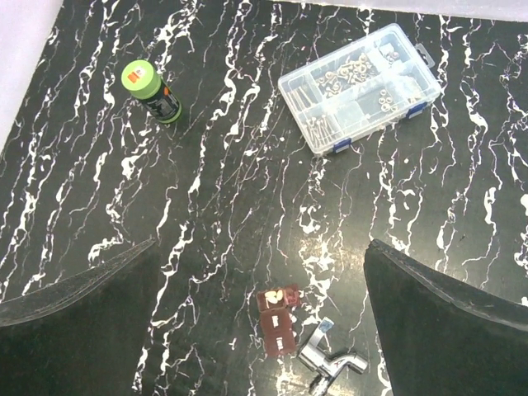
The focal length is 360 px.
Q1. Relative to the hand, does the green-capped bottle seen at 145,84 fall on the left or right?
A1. Left, judging by the image.

